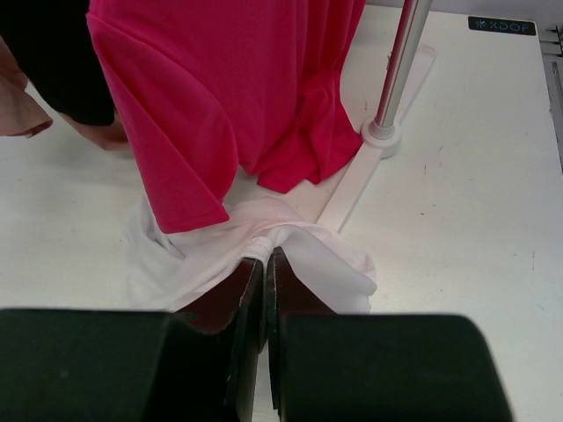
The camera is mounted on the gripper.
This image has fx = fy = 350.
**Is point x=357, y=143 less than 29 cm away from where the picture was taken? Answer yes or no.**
no

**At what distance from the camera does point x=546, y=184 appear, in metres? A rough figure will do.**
0.46

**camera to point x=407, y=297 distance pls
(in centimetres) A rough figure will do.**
41

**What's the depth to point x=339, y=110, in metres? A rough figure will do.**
0.48

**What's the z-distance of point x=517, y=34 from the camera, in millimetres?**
575

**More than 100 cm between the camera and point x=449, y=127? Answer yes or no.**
no

